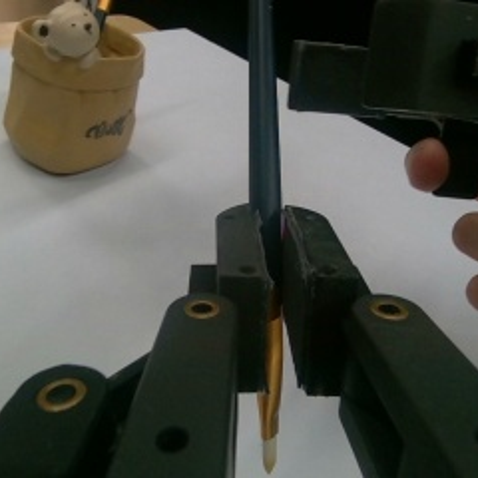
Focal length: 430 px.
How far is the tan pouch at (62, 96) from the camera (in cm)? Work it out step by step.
Physical span ≈ 7.3 cm
Endpoints: (11, 90), (134, 105)
Span in the image = √((134 − 11)² + (105 − 90)²) = 124 px
Depth = focal length × physical span ÷ span in the image = 430 × 7.3 ÷ 124 = 25.3 cm
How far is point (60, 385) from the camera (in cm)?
6.1
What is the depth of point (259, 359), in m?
0.081
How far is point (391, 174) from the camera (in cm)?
41.4
